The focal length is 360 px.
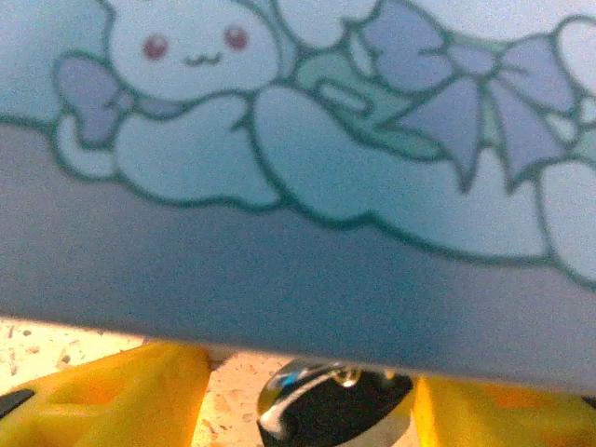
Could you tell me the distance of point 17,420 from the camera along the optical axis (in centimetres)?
5.6

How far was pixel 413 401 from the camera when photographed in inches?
3.44

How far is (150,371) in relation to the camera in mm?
71

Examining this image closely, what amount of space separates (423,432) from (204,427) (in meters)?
0.053

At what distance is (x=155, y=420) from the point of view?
0.218ft

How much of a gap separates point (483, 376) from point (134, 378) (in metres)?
0.061

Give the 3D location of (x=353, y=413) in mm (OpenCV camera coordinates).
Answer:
(12, 42, 79)

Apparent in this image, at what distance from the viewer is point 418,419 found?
0.086 m

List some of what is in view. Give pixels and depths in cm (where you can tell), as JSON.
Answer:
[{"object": "cartoon tin", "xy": [298, 186]}, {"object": "padlock", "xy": [326, 420], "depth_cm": 7.9}]

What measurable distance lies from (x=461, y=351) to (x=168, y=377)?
58 mm

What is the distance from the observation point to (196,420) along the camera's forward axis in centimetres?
9.1

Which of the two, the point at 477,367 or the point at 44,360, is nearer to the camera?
the point at 477,367

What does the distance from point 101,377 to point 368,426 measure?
5.7 cm

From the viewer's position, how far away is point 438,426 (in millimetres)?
73

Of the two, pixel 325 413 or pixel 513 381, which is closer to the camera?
pixel 513 381

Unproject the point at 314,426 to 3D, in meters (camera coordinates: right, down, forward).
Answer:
(0.004, 0.044, 0.079)

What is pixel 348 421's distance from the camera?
79mm
